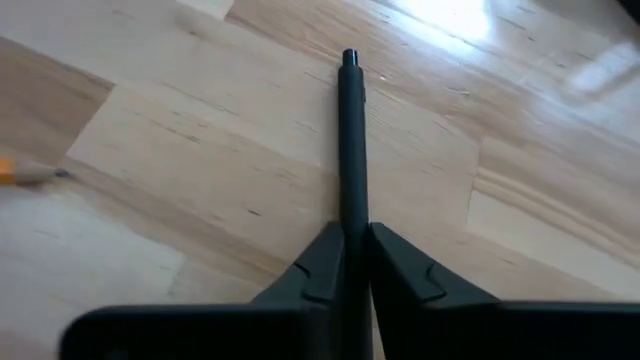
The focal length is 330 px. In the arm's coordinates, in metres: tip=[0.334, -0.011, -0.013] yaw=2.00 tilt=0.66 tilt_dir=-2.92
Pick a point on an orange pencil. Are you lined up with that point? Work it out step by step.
Orange pencil: at (18, 171)
Where the gripper would land if lowered straight down: (353, 239)
Offset right in the picture ≈ -0.108 m
Offset up in the picture ≈ 0.017 m
Picture right, in the arm's axes = (cos(yaw), sin(yaw)) = (cos(2.00), sin(2.00)) = (-0.416, 0.909)
Picture up, in the arm's axes = (-sin(yaw), cos(yaw)) = (-0.909, -0.416)
Move = offset right * picture right + offset up * picture up = -0.108 * (-0.416, 0.909) + 0.017 * (-0.909, -0.416) = (0.029, -0.105) m
New position = tip + move = (0.334, -0.011) + (0.029, -0.105) = (0.363, -0.116) m
Length of the move = sqrt(0.029^2 + (-0.105)^2) = 0.109 m
Lined up (within 0.02 m)? 0.109 >= 0.02, so no
